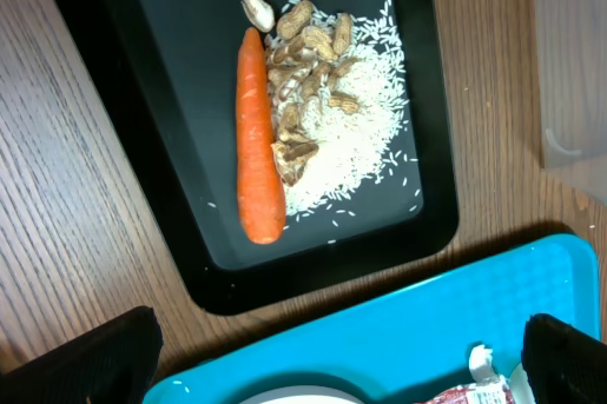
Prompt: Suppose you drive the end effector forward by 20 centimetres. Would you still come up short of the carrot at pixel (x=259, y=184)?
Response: no

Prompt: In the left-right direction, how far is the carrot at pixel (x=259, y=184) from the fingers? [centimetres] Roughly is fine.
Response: The lateral move that lines the hand up with the carrot at pixel (x=259, y=184) is 5 centimetres to the left.

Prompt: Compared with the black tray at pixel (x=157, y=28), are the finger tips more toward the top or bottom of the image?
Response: The finger tips are nearer the bottom of the image than the black tray at pixel (x=157, y=28).

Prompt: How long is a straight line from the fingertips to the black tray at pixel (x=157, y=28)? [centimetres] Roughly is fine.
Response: The Euclidean distance from the gripper fingertips to the black tray at pixel (x=157, y=28) is 21 centimetres.

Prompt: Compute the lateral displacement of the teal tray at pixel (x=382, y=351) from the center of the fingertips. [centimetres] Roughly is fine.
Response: Lining my fingers up with the teal tray at pixel (x=382, y=351) takes a sideways move of 4 centimetres to the right.

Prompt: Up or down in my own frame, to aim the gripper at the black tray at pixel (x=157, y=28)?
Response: In the tool frame, pointing straight at the black tray at pixel (x=157, y=28) requires the gripper to move up.

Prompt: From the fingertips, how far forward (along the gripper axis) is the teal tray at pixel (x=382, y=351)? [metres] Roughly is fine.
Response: Moving straight along its axis, the tool tip reaches the level of the teal tray at pixel (x=382, y=351) after 0.18 metres.

